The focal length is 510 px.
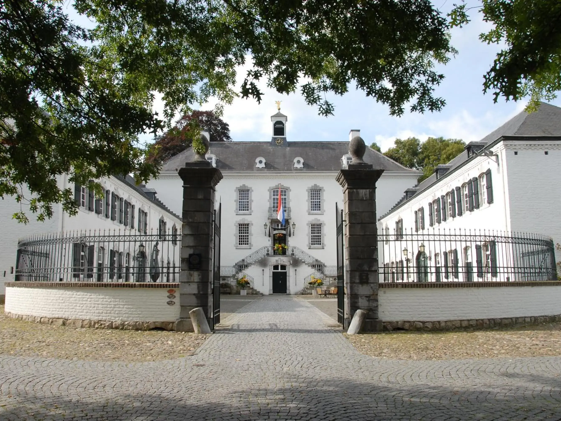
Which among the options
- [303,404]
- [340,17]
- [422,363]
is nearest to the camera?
[303,404]

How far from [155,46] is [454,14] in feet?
15.2

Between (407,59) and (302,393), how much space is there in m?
4.25

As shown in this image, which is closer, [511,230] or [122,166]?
[122,166]

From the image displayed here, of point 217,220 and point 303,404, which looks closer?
point 303,404

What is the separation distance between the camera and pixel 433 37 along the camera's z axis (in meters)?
5.63

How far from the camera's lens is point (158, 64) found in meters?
8.43

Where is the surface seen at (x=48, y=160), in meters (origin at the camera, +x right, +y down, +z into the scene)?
(-3.39, -0.72, 7.41)

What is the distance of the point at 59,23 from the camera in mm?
6481

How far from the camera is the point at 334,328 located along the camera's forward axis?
11.4 meters

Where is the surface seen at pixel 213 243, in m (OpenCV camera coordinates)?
(-1.50, 0.73, 11.31)

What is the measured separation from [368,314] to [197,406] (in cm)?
635

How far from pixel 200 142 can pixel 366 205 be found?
380 centimetres

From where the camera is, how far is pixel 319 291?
32850 millimetres

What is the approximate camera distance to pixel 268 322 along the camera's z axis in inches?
508

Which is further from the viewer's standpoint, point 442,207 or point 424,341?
point 442,207

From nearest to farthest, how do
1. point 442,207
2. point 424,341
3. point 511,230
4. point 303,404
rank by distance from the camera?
point 303,404
point 424,341
point 511,230
point 442,207

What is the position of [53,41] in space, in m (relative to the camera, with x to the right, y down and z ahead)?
(-2.78, -2.07, 6.20)

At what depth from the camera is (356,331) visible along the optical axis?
10523mm

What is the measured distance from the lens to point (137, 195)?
3247cm

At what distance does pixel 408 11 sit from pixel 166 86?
449 centimetres

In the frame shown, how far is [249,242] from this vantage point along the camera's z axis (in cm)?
4197

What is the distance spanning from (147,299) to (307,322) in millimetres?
4181
